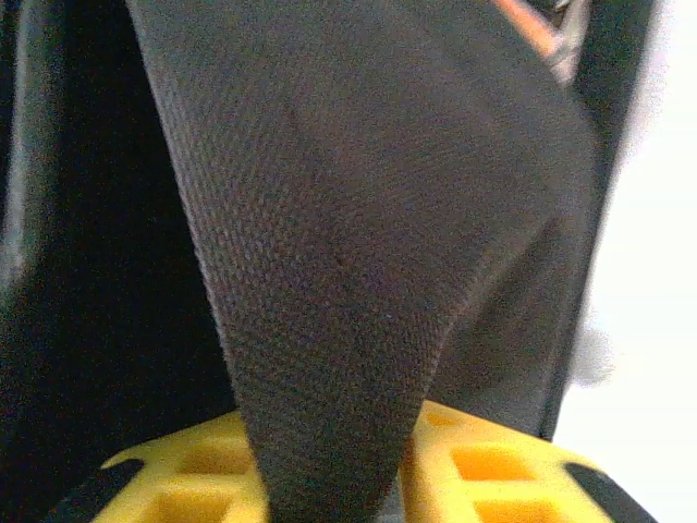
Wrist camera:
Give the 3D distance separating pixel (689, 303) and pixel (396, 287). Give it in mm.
184 mm
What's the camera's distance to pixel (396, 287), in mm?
60 mm
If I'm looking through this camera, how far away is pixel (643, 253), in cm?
19.0 cm
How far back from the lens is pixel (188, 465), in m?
0.066 m
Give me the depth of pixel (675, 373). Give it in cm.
18.3 cm
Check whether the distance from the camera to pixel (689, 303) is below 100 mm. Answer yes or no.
No
